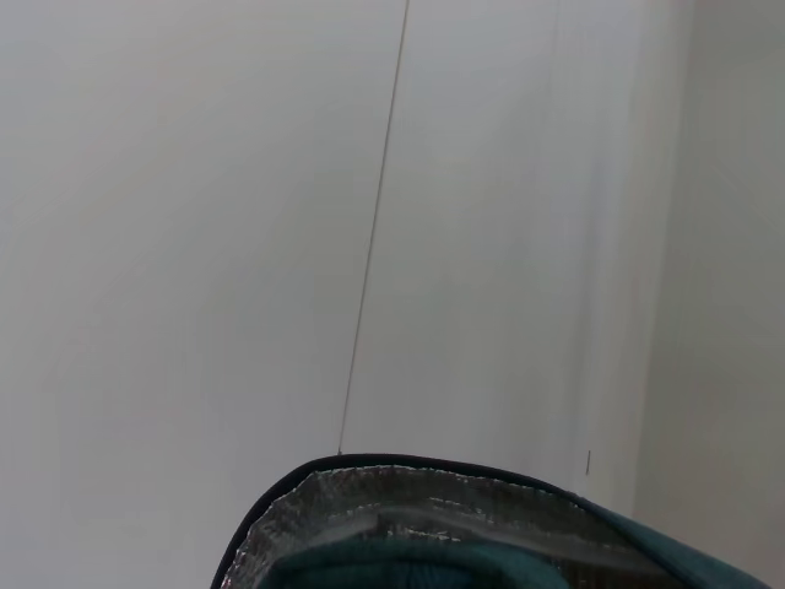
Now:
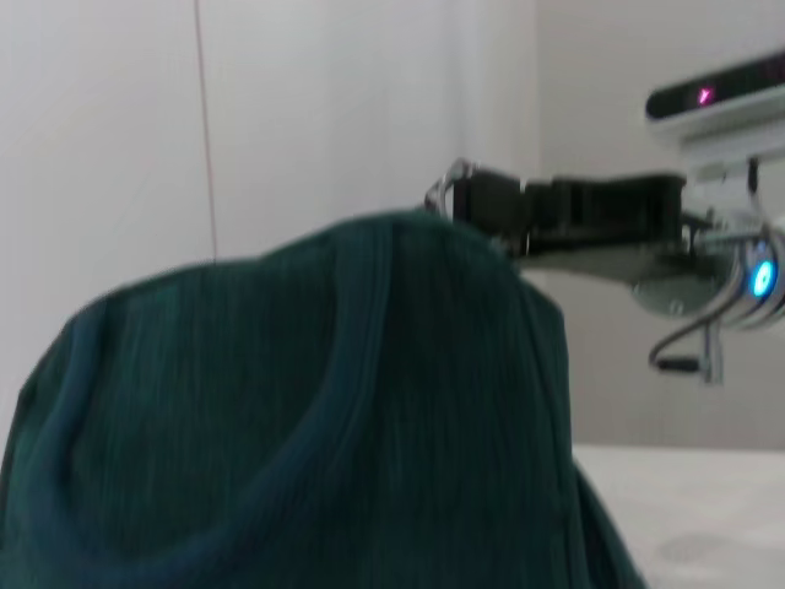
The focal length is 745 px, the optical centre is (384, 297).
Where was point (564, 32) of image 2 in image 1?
[703, 205]
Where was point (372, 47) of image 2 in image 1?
[527, 194]
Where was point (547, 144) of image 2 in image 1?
[666, 309]
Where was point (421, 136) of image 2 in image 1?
[553, 284]
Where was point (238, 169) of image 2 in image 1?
[390, 291]
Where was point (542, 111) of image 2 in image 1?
[667, 275]
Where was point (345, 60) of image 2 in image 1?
[501, 203]
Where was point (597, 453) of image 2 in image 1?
out of view
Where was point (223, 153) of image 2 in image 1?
[381, 274]
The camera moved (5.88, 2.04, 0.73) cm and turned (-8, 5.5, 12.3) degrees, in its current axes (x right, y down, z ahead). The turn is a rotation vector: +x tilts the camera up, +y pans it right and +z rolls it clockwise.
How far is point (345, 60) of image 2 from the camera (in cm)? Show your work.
In image 1: (501, 203)
Lens distortion: small
Without the rotation = (501, 203) rotated by (8, -5.5, -12.3) degrees = (397, 81)
Shift in x = 397 - 345 = 52 px
Pixels from centre = 397 - 384 = 13 px
Depth = (focal length * move right - pixels from centre * move ahead) / shift = (745 * 5.88 - 13 * 0.73) / 52 = (4380.6 - 9.49) / 52 = 4371.11 / 52 = 84.1 cm
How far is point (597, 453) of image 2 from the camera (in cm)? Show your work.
In image 1: out of view, so can't triangulate
Estimated depth: about 75.4 cm
